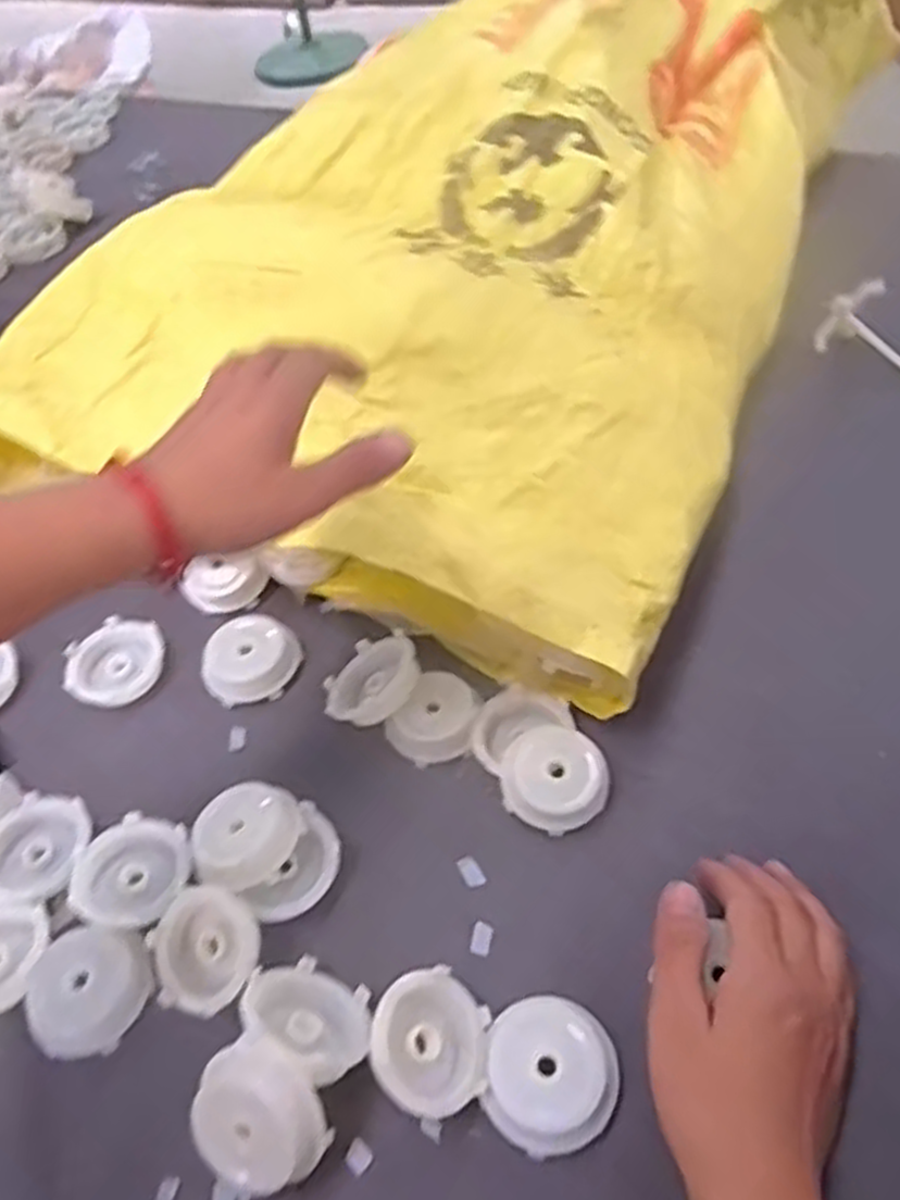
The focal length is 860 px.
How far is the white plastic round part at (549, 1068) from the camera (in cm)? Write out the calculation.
Edges: (549, 995), (549, 1158)
Real size ≈ 6.9 cm
Size in pixels = 1158 - 995 = 163 px
Distance = focal length · real size / size in pixels = 860 · 6.9 / 163 = 36.4 cm
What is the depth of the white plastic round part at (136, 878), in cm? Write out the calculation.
Edges: (71, 874), (190, 874)
Real size ≈ 6.0 cm
Size in pixels = 190 - 71 = 119 px
Distance = focal length · real size / size in pixels = 860 · 6.0 / 119 = 43.4 cm
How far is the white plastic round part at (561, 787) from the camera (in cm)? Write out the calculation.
Edges: (499, 780), (610, 780)
Real size ≈ 5.6 cm
Size in pixels = 610 - 499 = 111 px
Distance = focal length · real size / size in pixels = 860 · 5.6 / 111 = 43.4 cm
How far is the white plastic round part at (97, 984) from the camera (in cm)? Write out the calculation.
Edges: (86, 925), (86, 1057)
Real size ≈ 6.2 cm
Size in pixels = 1057 - 925 = 132 px
Distance = focal length · real size / size in pixels = 860 · 6.2 / 132 = 40.4 cm
